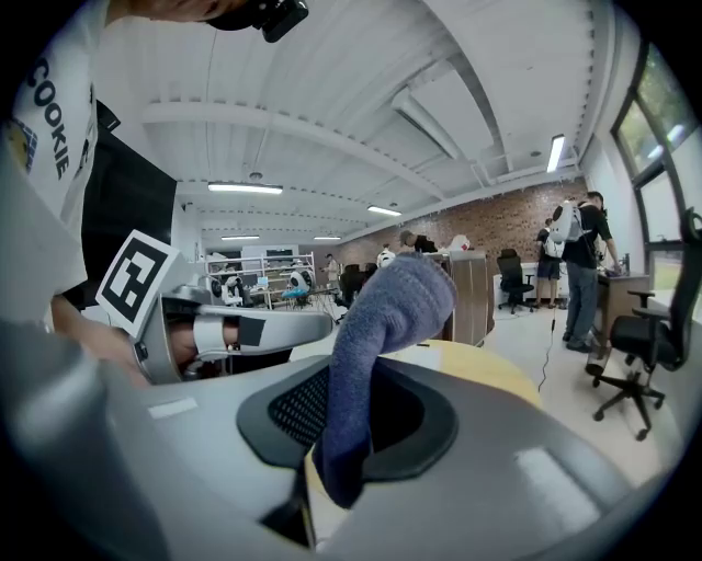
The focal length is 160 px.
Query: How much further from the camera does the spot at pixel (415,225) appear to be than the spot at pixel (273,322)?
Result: 4.70 m
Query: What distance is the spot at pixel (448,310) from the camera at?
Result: 0.10 m
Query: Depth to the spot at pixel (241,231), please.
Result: 4.81 m
